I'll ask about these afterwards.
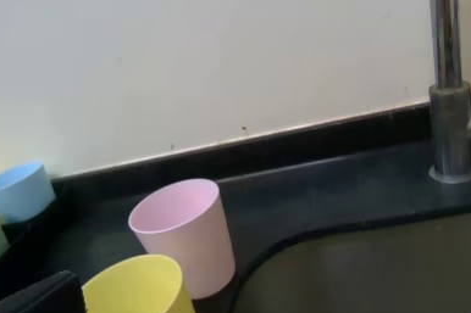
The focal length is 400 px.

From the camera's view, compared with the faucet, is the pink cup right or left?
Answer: Left.
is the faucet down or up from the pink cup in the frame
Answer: Up.
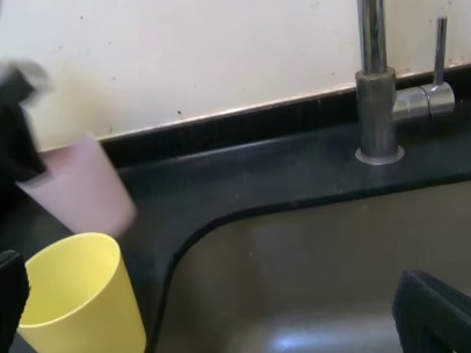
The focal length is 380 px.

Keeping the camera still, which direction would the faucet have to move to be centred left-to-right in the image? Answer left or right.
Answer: Left.
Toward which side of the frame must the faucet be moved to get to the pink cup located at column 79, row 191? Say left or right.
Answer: Left.
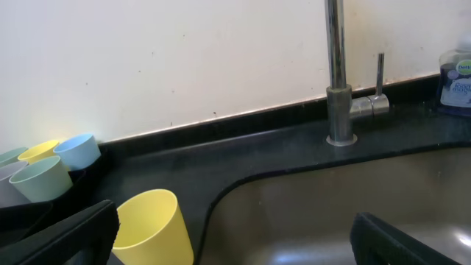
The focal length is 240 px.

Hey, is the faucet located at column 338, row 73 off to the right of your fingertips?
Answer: Yes.
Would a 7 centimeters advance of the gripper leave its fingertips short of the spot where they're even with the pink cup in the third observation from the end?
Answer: Yes.
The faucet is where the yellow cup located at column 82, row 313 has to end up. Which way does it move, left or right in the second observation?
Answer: Right.
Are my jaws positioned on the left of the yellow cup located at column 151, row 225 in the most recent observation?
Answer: No.
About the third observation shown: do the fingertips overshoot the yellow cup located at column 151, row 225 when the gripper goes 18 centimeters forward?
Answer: Yes.
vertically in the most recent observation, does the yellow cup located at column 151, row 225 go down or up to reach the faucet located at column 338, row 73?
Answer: Up.
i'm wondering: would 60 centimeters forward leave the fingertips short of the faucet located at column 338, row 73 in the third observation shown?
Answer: No.
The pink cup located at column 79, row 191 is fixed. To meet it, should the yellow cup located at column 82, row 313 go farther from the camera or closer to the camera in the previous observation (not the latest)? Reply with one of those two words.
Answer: Farther.
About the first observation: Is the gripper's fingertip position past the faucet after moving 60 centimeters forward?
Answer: Yes.
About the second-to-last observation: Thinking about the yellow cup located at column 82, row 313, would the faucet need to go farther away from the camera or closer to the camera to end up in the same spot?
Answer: Closer.
